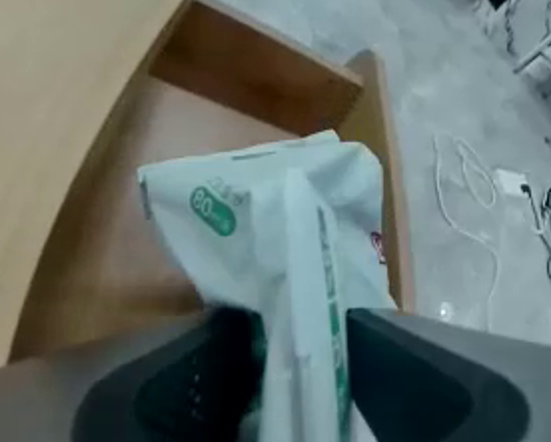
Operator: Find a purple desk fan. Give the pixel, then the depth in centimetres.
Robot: no purple desk fan in view
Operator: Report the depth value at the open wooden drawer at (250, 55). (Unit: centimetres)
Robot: 22.6 cm
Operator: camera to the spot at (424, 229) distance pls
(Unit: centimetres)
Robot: 77.1 cm
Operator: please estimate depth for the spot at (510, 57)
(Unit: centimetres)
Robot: 167.9 cm
